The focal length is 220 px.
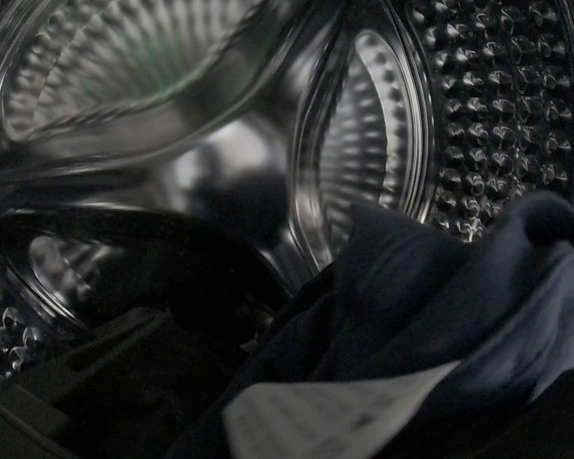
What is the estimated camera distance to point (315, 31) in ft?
0.458

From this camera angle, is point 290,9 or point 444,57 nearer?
point 290,9

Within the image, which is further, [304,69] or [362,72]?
[362,72]

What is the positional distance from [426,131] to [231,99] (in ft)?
0.785

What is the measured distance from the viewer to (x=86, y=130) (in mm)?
104

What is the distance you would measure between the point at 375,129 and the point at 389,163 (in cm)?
4.7

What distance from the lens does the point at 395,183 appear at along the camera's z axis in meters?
0.261

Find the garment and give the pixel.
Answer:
(449, 285)

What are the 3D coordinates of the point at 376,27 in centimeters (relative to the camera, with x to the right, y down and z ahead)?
(10.3, -20.9, 16.9)

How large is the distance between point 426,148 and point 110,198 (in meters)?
0.334

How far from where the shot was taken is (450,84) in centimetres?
18.1

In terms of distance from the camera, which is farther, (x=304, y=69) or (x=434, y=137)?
(x=434, y=137)

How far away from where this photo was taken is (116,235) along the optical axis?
0.145 m

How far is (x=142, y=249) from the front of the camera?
0.523ft

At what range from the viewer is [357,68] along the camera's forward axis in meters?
0.182

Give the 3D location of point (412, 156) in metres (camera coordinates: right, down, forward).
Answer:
(0.163, -0.089, 0.256)

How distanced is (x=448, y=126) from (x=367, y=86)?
0.354 ft

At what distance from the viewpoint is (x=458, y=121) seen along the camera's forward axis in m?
0.194
